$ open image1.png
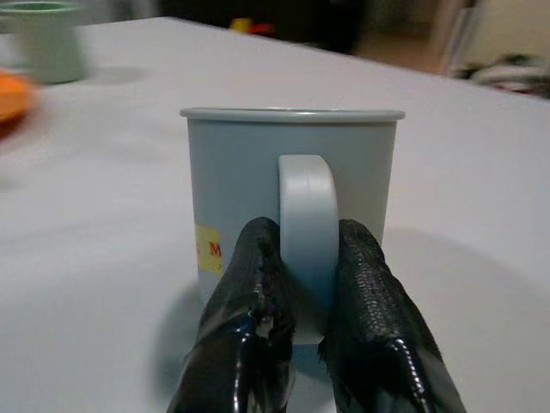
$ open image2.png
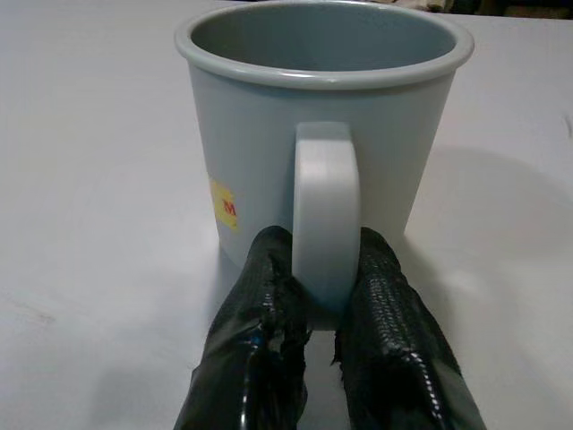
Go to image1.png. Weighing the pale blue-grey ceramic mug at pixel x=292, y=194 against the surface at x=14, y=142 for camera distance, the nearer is the pale blue-grey ceramic mug at pixel x=292, y=194.
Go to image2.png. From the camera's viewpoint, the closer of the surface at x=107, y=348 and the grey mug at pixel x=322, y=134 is the grey mug at pixel x=322, y=134.
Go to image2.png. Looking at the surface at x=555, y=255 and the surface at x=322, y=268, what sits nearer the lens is the surface at x=322, y=268.
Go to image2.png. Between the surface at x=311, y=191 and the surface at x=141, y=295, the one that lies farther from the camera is the surface at x=141, y=295.
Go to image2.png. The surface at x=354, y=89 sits 3.2 inches from the camera.
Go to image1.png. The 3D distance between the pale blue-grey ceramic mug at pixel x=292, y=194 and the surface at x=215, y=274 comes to 2.7 inches.
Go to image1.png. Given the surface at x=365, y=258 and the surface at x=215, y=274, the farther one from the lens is the surface at x=215, y=274.
